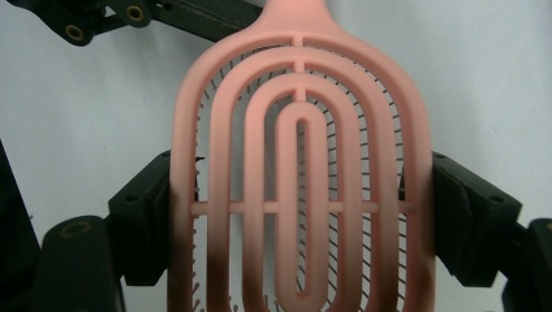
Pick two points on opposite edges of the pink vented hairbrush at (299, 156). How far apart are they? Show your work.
Actual span ≈ 7.0 cm
Edges: (172, 156), (431, 156)
Span in the image = 431 - 172 = 259 px
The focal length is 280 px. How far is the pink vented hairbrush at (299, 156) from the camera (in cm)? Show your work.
Depth = focal length × actual span / span in the image = 280 × 7.0 / 259 = 7.6 cm
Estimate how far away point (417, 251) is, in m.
0.07
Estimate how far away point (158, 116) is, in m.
0.13
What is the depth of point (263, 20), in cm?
7.8
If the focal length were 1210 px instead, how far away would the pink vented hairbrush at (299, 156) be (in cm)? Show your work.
Depth = focal length × actual span / span in the image = 1210 × 7.0 / 259 = 32.7 cm
